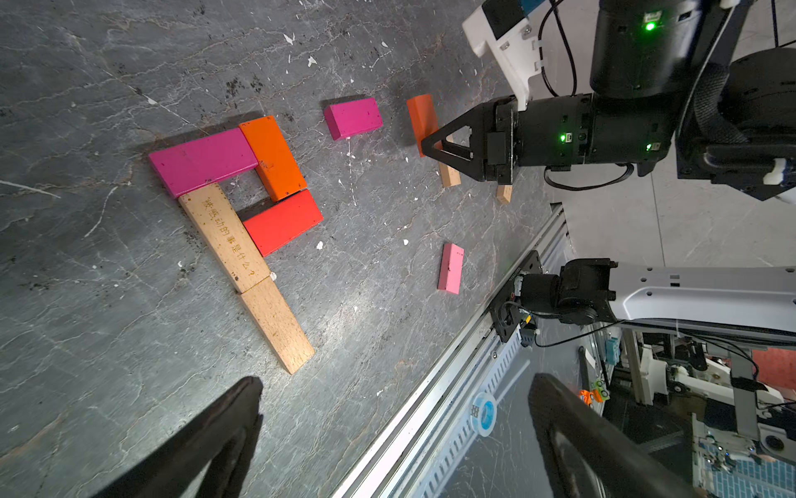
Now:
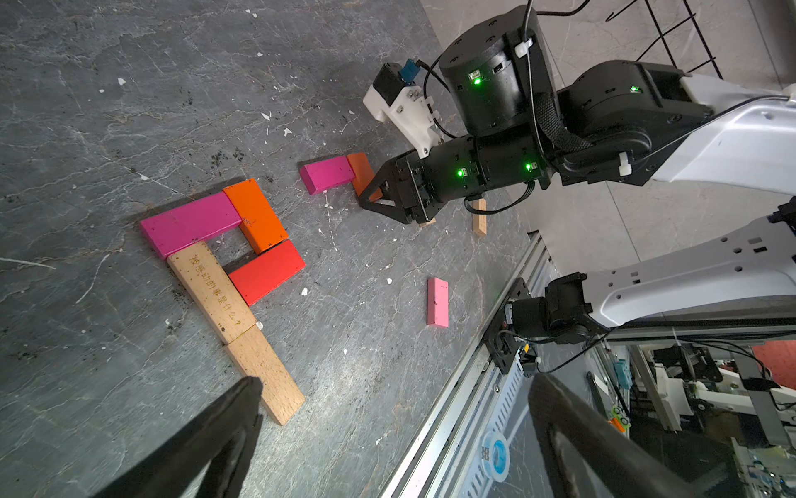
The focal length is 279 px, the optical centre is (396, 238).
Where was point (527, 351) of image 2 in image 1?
[528, 321]
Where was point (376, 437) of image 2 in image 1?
[377, 389]
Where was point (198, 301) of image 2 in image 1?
[211, 246]
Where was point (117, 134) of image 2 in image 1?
[119, 44]
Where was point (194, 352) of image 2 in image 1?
[207, 297]
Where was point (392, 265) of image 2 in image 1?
[410, 226]
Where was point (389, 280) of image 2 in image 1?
[406, 241]
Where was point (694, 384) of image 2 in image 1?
[677, 368]
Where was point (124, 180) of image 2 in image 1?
[129, 102]
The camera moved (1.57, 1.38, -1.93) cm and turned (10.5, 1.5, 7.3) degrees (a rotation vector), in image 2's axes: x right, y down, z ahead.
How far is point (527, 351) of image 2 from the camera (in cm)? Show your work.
Match in image 1: (528, 321)
Lens distortion: small
With the camera's turn undone = (528, 321) rotated by (-10.5, -1.5, -7.3) degrees = (541, 360)
Disparity in x = 541 - 527 = 14 px
Pixels from centre = 541 - 396 = 145 px
Depth = (focal length · move right - pixels from centre · move ahead) / disparity = (279 · 1.57 - 145 · (-1.93)) / 14 = (438.03 - (-279.85)) / 14 = 717.88 / 14 = 51.3 cm
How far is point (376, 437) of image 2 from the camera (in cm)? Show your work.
Match in image 1: (377, 389)
Lens distortion: small, but non-square pixels can throw off triangulation
Estimated depth ≈ 27.9 cm
